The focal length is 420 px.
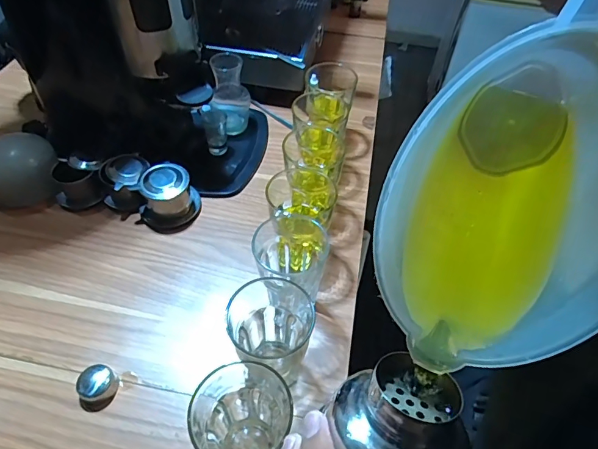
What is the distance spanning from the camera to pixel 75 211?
2.164 ft

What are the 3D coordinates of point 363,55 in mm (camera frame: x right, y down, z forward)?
(155, -405, 1014)

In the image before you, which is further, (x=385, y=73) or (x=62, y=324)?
(x=385, y=73)

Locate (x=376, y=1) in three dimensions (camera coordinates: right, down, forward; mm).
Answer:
(217, -621, 1176)

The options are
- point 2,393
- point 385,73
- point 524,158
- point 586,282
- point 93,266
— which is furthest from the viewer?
point 385,73

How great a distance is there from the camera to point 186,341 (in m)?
0.533

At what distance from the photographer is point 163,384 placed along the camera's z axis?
0.499 meters

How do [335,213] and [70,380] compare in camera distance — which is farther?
[335,213]

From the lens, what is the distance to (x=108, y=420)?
470 millimetres

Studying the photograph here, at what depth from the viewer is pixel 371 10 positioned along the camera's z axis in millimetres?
1153

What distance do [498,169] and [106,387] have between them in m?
0.465

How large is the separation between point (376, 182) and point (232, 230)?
156.9 centimetres

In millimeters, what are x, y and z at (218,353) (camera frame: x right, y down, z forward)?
(-100, 159, 521)

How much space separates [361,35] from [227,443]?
971 millimetres

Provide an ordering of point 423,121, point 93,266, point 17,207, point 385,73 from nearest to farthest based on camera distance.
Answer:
1. point 423,121
2. point 93,266
3. point 17,207
4. point 385,73

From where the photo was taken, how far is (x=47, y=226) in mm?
644

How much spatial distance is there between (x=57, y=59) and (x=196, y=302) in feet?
1.400

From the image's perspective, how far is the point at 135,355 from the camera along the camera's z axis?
520 millimetres

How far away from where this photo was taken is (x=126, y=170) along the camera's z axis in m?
0.644

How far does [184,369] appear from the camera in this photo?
510mm

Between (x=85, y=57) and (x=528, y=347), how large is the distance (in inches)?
27.58

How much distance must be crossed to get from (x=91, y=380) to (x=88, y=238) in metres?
0.229

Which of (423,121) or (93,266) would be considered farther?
(93,266)
